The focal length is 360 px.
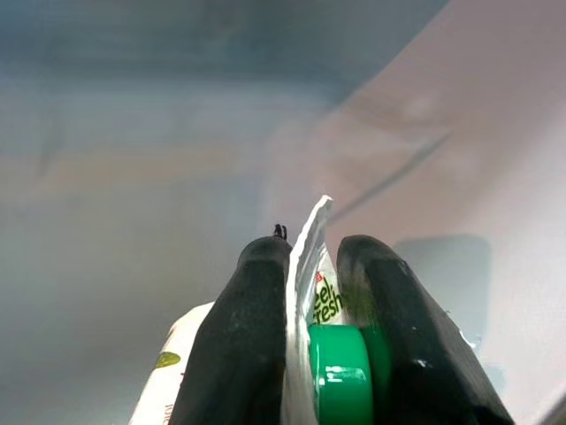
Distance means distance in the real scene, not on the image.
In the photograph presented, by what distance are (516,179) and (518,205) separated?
1.0 cm

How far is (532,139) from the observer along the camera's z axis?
0.129 m

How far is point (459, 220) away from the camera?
0.160m

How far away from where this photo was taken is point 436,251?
0.173 m

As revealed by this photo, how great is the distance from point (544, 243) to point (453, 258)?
1.56 inches

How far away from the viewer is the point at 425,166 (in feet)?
0.554

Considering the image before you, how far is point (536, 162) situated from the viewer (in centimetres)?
13.0

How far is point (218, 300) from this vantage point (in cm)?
6.8

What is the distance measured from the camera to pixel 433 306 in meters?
0.064

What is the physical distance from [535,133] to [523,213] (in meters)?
0.030

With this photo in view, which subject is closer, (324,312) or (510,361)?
(324,312)

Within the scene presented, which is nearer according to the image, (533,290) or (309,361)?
(309,361)

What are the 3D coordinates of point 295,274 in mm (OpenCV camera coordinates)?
(2, 14, 83)

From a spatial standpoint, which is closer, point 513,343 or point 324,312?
point 324,312

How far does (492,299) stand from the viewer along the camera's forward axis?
0.151 meters

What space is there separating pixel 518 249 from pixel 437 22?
0.329 ft

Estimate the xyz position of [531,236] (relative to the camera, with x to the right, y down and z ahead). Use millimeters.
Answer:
(92, 9, 135)
